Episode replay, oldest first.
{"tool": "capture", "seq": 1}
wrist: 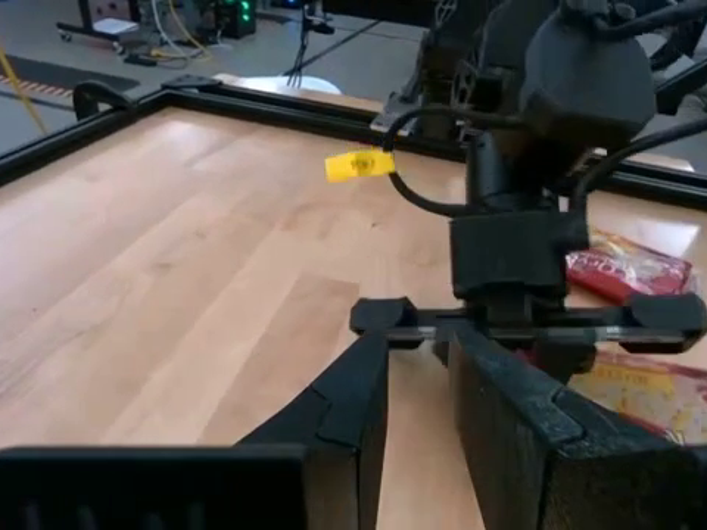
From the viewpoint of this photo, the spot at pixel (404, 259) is 40.3 centimeters away.
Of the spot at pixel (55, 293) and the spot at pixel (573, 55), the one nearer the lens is the spot at pixel (573, 55).
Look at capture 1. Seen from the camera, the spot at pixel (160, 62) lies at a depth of 365.5 centimeters.
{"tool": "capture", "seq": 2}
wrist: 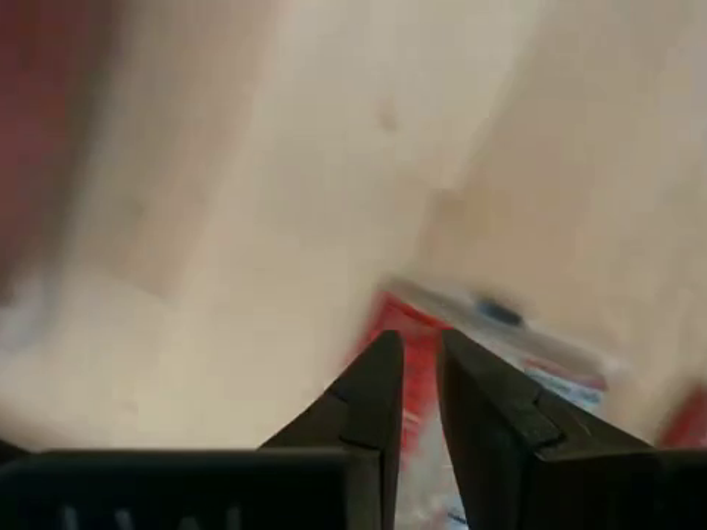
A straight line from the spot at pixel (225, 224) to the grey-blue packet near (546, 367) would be 15.3 centimeters long.
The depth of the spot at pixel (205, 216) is 20.8 centimeters.
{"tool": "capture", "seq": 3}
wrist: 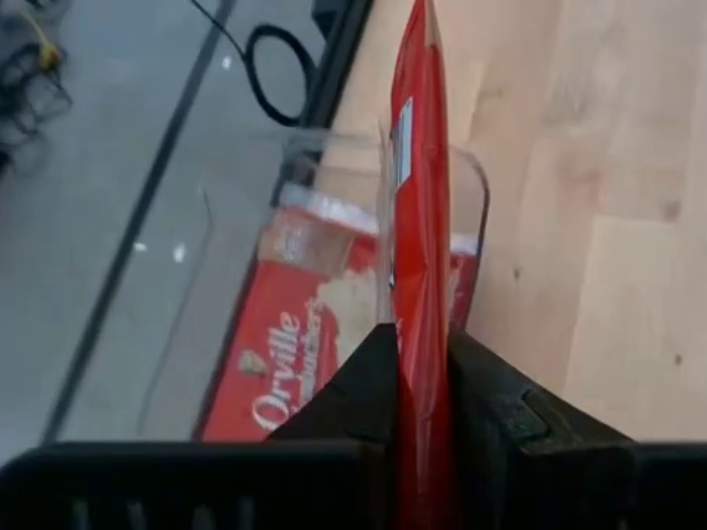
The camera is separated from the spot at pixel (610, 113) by 31.2 centimeters.
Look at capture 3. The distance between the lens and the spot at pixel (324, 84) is 39.2 centimeters.
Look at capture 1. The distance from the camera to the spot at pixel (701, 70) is 46.3 centimeters.
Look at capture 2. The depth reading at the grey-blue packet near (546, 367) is 20.5 centimeters.
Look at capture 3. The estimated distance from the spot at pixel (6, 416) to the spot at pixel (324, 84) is 171.1 centimeters.
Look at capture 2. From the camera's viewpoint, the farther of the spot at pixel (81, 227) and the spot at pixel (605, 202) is the spot at pixel (81, 227).
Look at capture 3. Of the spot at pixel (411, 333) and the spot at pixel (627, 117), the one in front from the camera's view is the spot at pixel (411, 333).
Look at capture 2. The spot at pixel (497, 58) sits 17.9 centimeters from the camera.
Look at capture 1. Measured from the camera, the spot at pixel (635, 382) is 29.0 centimeters away.
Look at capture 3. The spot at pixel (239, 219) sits 39.1 centimeters from the camera.
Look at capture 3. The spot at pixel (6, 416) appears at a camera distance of 155.4 centimeters.
